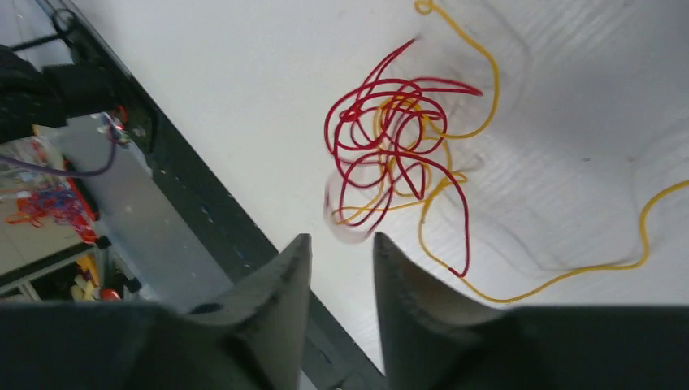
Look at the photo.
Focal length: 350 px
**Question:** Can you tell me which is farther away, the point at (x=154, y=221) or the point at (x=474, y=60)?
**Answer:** point at (x=154, y=221)

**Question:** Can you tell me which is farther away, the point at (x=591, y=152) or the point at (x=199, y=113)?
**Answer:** point at (x=199, y=113)

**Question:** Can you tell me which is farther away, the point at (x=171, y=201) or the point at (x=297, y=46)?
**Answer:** point at (x=171, y=201)

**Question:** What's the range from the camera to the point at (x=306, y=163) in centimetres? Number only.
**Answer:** 29.1

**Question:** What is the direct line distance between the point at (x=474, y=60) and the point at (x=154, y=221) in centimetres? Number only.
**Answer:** 54.0

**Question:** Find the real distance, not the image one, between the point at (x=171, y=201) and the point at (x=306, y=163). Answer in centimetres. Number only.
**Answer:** 28.8

